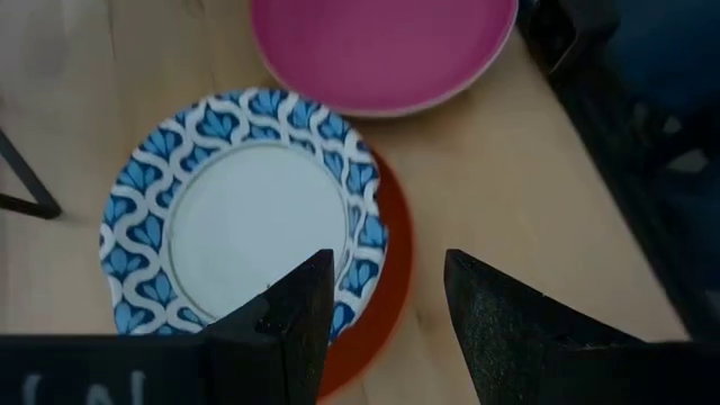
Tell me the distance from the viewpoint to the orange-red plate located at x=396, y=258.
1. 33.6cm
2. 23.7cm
2
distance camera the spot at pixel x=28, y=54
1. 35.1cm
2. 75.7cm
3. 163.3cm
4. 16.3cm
1
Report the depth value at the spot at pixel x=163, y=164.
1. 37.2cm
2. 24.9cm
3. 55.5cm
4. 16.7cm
2
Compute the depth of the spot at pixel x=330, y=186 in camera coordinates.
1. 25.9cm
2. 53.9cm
1
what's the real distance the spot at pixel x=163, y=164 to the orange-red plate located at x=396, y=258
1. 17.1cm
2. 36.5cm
1
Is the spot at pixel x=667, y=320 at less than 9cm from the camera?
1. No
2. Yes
1
